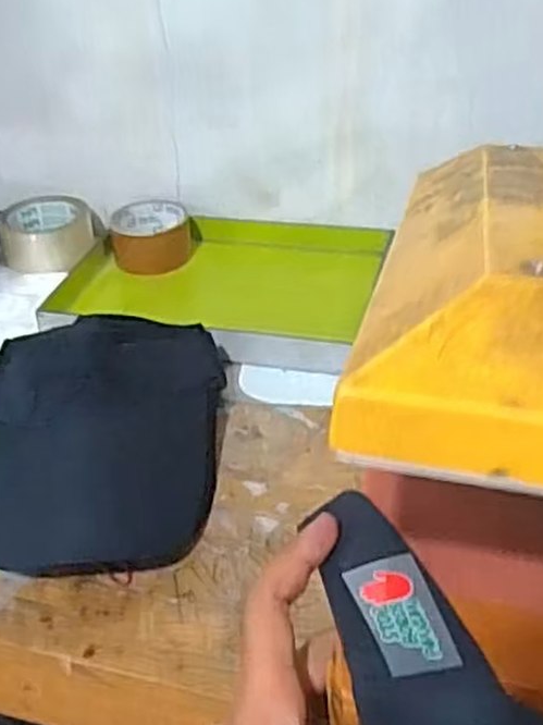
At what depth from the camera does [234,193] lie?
0.881 m

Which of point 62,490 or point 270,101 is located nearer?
point 62,490

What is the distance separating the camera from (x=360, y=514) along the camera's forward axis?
1.240 ft

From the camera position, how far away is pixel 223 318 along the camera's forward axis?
3.047 ft

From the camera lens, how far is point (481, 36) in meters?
0.745

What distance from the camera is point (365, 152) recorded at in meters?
0.832

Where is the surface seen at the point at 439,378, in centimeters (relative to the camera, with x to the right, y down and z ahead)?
(4.7, 0.5, 24.4)

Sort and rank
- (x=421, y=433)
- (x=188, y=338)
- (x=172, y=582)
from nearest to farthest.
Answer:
(x=421, y=433), (x=172, y=582), (x=188, y=338)

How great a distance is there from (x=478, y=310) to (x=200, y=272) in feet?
2.216

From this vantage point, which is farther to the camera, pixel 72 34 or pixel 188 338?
pixel 72 34

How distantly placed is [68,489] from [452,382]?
0.372m

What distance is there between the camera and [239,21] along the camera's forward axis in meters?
0.787

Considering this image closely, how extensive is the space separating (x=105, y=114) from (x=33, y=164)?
11.1 cm

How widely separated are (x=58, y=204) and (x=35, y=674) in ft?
1.798

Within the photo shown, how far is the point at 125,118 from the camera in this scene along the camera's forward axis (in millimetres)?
865

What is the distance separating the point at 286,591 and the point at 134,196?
64.5 centimetres

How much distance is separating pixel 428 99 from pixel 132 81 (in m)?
0.287

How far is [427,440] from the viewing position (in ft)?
0.793

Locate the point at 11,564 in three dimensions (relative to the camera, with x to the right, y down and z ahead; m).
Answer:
(-0.174, 0.135, 0.542)

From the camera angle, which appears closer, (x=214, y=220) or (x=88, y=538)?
(x=88, y=538)

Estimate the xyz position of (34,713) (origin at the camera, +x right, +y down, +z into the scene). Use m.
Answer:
(-0.166, 0.245, 0.562)

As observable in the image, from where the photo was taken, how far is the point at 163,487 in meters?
0.563

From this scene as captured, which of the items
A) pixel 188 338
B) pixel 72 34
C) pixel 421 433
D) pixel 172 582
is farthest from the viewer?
pixel 72 34
